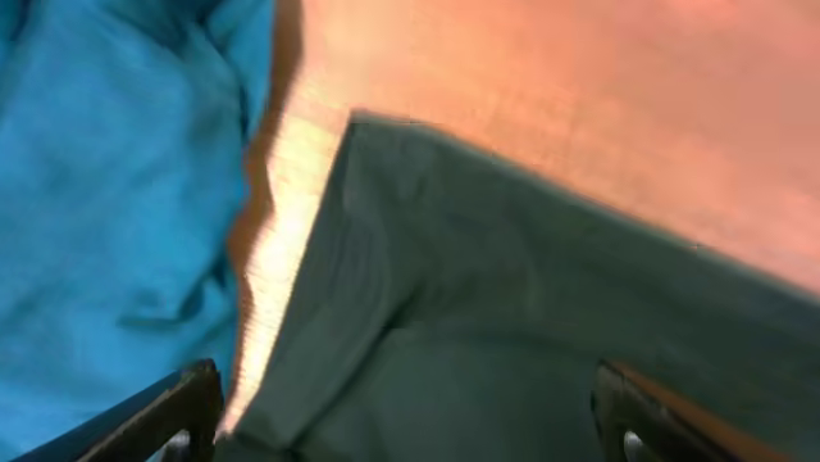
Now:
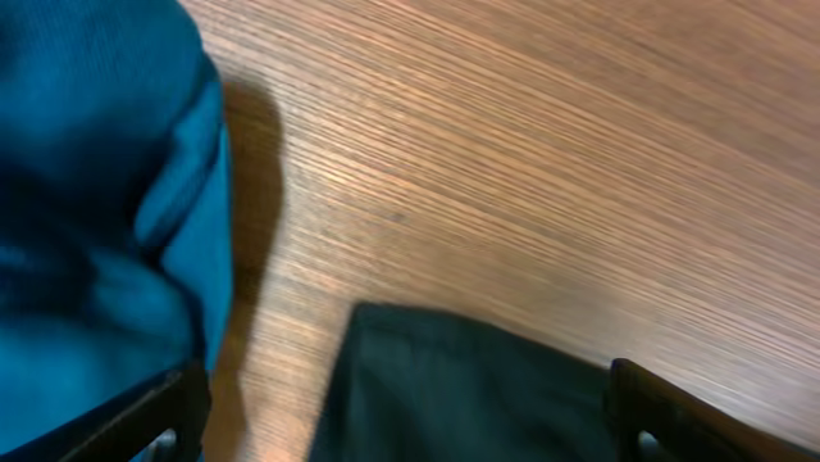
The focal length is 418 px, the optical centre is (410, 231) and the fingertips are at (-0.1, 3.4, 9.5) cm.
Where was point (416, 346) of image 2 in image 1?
[396, 150]
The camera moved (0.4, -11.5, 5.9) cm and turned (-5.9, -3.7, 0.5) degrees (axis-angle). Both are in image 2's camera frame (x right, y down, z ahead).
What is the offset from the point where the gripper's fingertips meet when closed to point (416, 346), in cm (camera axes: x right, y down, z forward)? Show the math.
Match in image 1: (396, 150)
Lens distortion: small
With the camera's turn undone = (396, 150) rotated by (5.9, 3.7, -0.5) degrees = (422, 104)
Parallax in y = 104 - 346 = -242 px
Pixels from centre = 104 - 231 = -127 px
Depth = (focal length * move down - pixels from centre * move ahead) / parallax = (418 * (-11.5) - (-127) * 5.9) / (-242) = (-4807 - (-749.3)) / (-242) = -4057.7 / (-242) = 16.8 cm
Right of the camera = (x - centre x) * depth / focal length = (416 - 410) * 16.8 / 418 = 0.2 cm
Down from the camera = (y - centre y) * depth / focal length = (346 - 231) * 16.8 / 418 = 4.6 cm
From the fingertips = (right, down, depth) - fingertips = (0.2, 4.6, 16.8) - (-0.1, 3.4, 9.5) = (0.3, 1.2, 7.3) cm
Would the fingertips close on that exact spot? no
